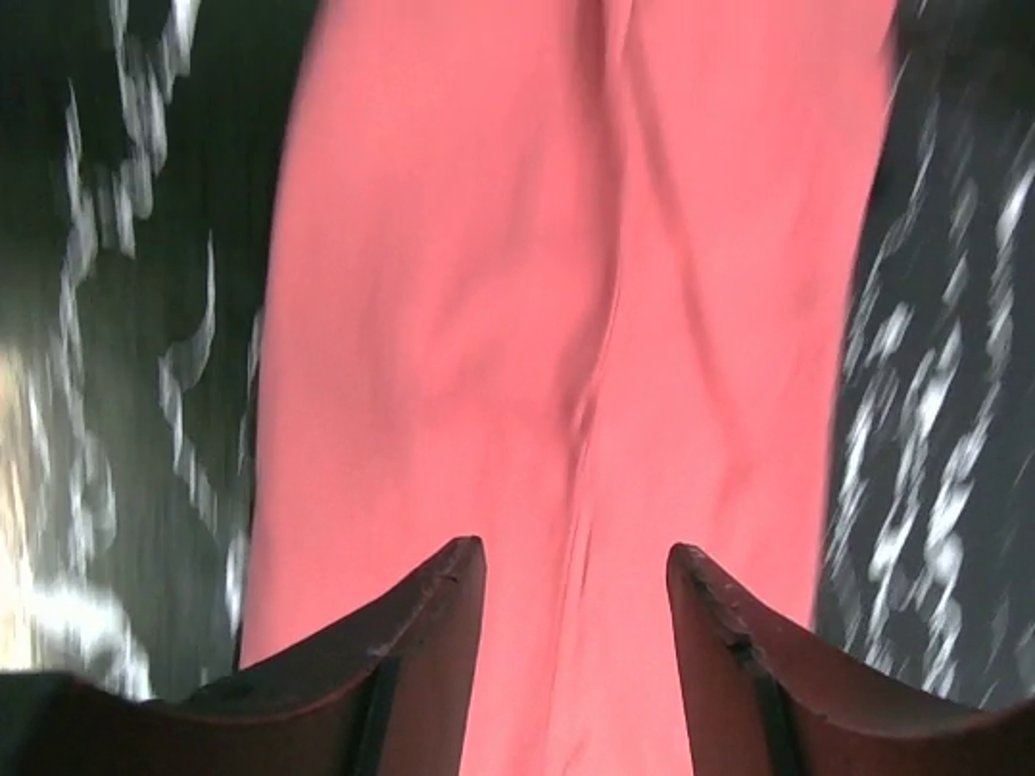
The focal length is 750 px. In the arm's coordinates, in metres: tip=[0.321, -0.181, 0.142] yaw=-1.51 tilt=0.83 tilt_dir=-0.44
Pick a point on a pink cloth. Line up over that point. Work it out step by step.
Pink cloth: pixel (567, 229)
Spot straight below the gripper: (410, 469)
Error right in the picture ≈ 0.055 m
Error up in the picture ≈ 0.084 m
Picture right, in the arm's axes = (cos(yaw), sin(yaw)) = (cos(-1.51), sin(-1.51)) = (0.061, -0.998)
Picture up, in the arm's axes = (-sin(yaw), cos(yaw)) = (0.998, 0.061)
Move = error right · picture right + error up · picture up = 0.055 · (0.061, -0.998) + 0.084 · (0.998, 0.061) = (0.087, -0.050) m
New position = tip + move = (0.321, -0.181) + (0.087, -0.050) = (0.408, -0.231) m
Distance to move = √(0.087² + (-0.050)²) = 0.100 m
Lined up to begin with (within 0.02 m)? 0.100 ≥ 0.02, so no
